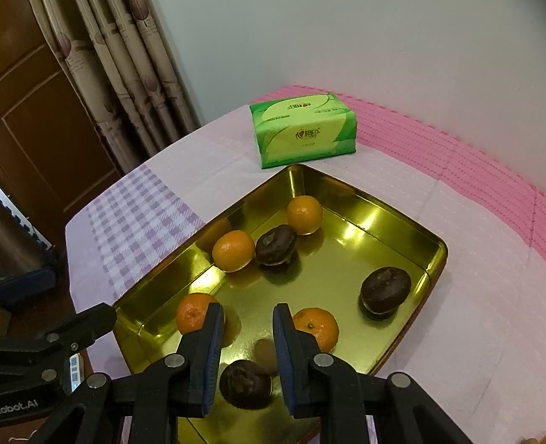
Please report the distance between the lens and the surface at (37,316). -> 33.1 in.
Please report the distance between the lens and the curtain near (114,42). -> 27.5 in.
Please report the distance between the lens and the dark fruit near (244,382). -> 6.0 in.
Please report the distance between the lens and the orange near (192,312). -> 7.3 in.
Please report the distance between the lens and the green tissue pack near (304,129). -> 12.2 in.
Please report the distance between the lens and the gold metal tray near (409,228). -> 7.8 in.
